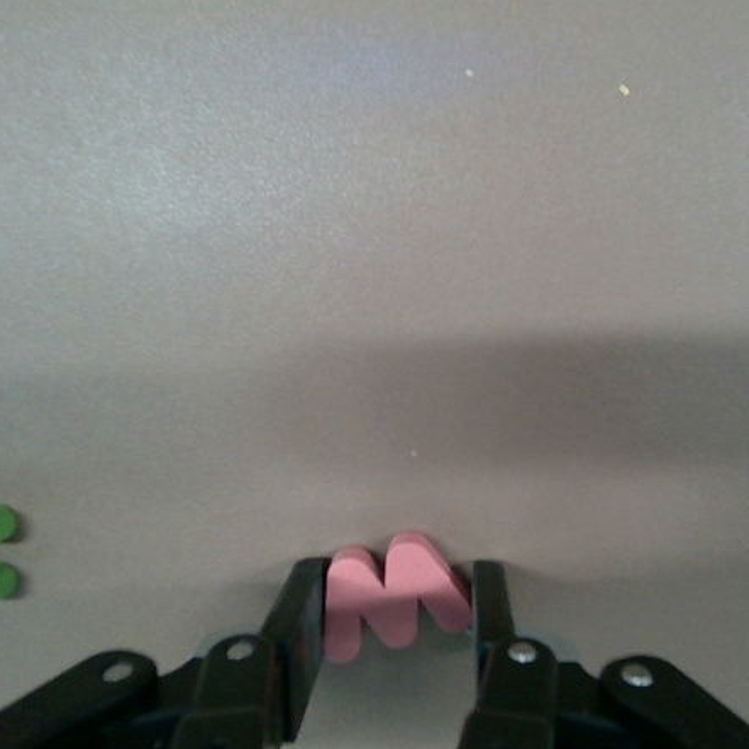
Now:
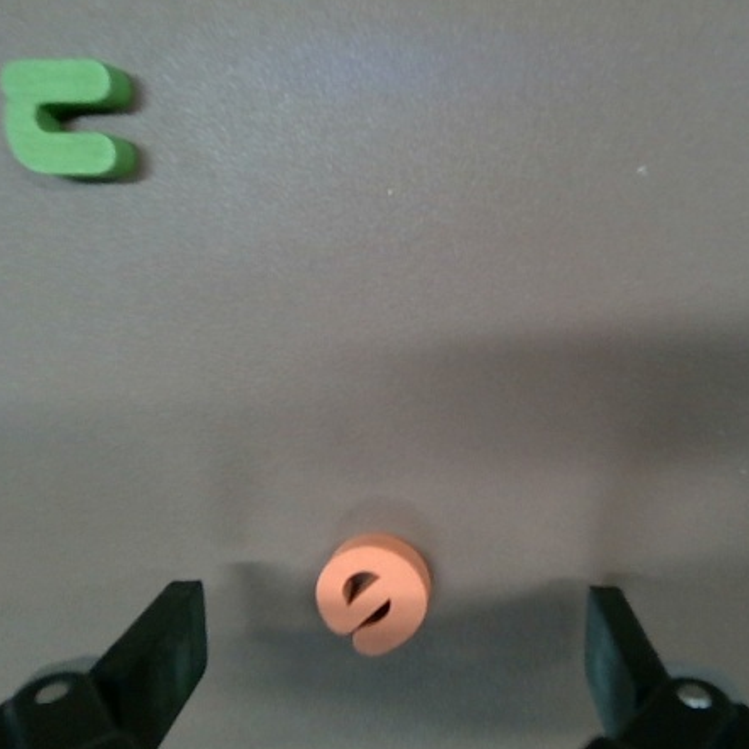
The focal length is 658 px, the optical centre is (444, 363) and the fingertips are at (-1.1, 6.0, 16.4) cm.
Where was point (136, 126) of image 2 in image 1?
[19, 553]
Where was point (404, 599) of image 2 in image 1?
out of view
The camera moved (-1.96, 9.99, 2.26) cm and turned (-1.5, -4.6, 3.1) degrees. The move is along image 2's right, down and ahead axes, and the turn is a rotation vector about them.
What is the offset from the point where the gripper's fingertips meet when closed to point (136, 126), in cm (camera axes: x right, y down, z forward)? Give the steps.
Same point in image 1: (19, 553)
Lens distortion: small
With the camera's turn undone = (19, 553) rotated by (1.5, 4.6, -3.1) degrees = (103, 546)
Parallax in y = 546 - 126 = 420 px
Pixels from centre = 546 - 363 = 183 px
Depth = (focal length * move down - pixels from centre * move ahead) / parallax = (658 * 9.99 - 183 * 2.26) / 420 = (6573.42 - 413.58) / 420 = 6159.84 / 420 = 14.7 cm
Right of the camera: about -7.0 cm
Down from the camera: about -5.4 cm
Offset = (right, down, depth) - fingertips = (-7.0, -5.4, 14.7) - (-1.1, 6.0, 16.4) = (-5.9, -11.4, -1.7) cm
If I closed now, would that point be between the fingertips? no
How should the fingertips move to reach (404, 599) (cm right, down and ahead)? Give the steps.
Same point in image 1: out of view, so can't triangulate
Depth by eye: about 15.0 cm
Right of the camera = (x - centre x) * depth / focal length = (404 - 444) * 15.0 / 658 = -0.9 cm
Down from the camera = (y - centre y) * depth / focal length = (599 - 363) * 15.0 / 658 = 5.4 cm
Offset = (right, down, depth) - fingertips = (-0.9, 5.4, 15.0) - (-1.1, 6.0, 16.4) = (0.2, -0.6, -1.4) cm
If I closed now, would that point be between the fingertips? yes
